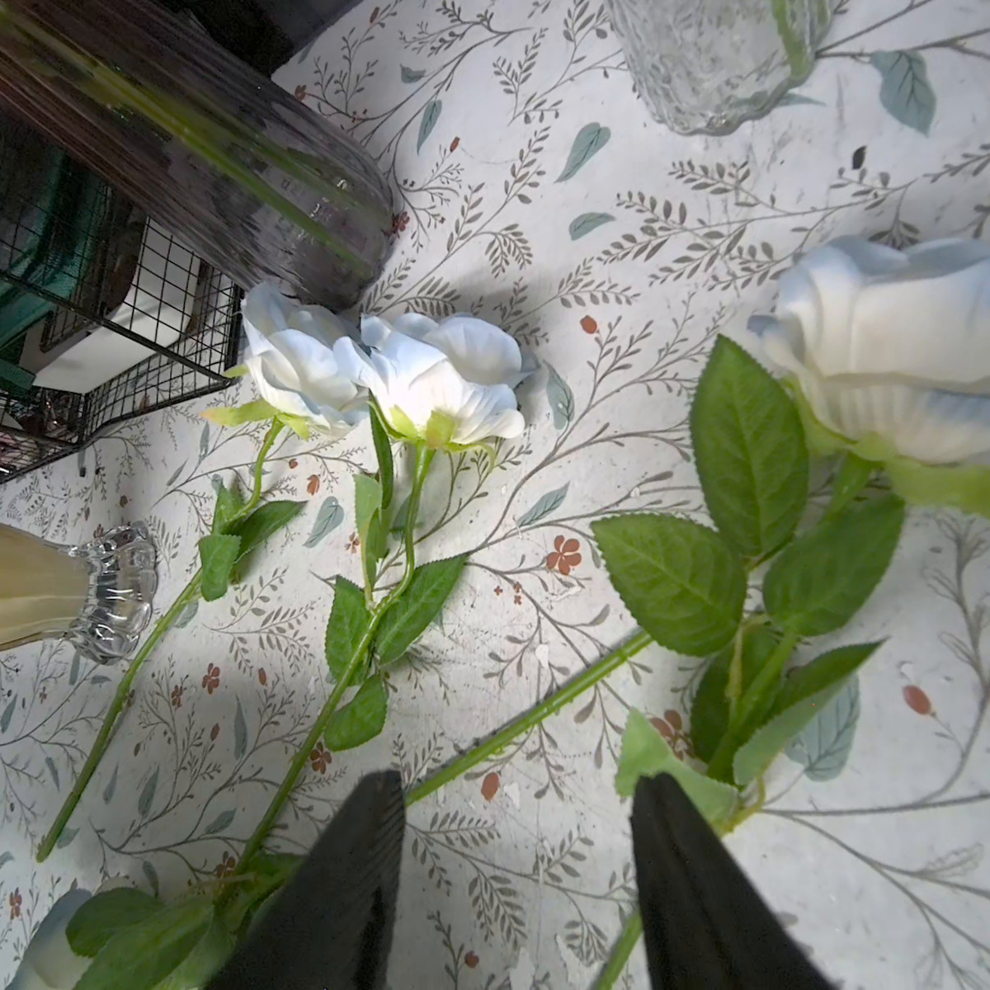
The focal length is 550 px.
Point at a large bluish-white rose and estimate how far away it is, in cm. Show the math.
Pixel: (939, 345)
Edges: (939, 463), (942, 240)
Size in the image = √((942 − 939)² + (463 − 240)²) = 223 px
True size ≈ 5.3 cm
Depth = focal length × true size ÷ size in the image = 550 × 5.3 ÷ 223 = 13.1 cm
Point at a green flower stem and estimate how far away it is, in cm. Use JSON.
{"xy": [592, 675], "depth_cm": 21.2}
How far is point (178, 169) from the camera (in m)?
0.25
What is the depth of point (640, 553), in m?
0.16
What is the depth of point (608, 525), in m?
0.16
